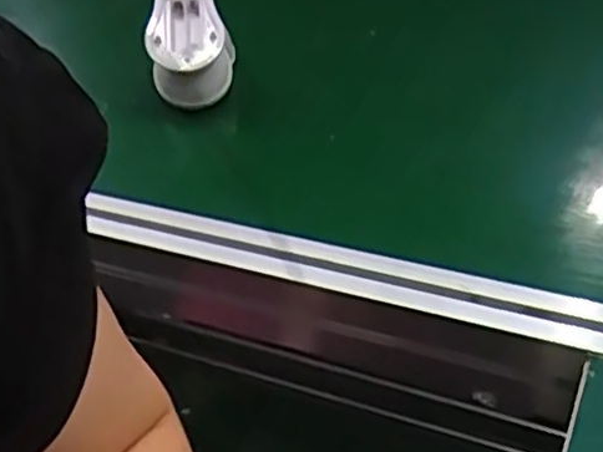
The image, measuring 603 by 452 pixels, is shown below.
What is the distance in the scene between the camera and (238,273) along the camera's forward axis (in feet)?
1.64

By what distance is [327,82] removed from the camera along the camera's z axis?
1057 mm

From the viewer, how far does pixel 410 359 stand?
47.7 cm

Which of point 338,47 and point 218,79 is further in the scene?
point 338,47

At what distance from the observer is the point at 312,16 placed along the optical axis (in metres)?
1.05

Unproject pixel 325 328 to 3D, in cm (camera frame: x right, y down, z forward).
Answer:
(1.5, 6.4, 50.3)

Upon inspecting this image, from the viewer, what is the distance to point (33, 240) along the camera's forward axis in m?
0.26

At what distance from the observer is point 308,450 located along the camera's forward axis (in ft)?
4.05

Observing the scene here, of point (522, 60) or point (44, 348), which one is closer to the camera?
point (44, 348)

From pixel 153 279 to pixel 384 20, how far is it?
549 mm

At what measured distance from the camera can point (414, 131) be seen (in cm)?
96.6

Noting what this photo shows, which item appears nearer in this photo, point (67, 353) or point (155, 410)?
point (67, 353)

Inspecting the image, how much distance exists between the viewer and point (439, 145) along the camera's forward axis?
931 millimetres

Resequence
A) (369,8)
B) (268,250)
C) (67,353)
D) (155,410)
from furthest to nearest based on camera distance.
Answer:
(369,8) > (268,250) > (155,410) > (67,353)

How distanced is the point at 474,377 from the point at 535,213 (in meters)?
0.42

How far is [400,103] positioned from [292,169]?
250 mm

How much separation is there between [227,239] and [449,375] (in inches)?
6.37

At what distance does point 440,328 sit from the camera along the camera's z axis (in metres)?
0.44

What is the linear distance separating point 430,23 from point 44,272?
0.71 metres

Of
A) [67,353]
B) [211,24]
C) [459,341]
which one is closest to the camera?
[67,353]

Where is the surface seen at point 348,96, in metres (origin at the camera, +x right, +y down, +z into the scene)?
(0.060, -0.166, 1.032)

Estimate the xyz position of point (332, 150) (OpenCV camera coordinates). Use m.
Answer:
(0.042, -0.103, 1.088)
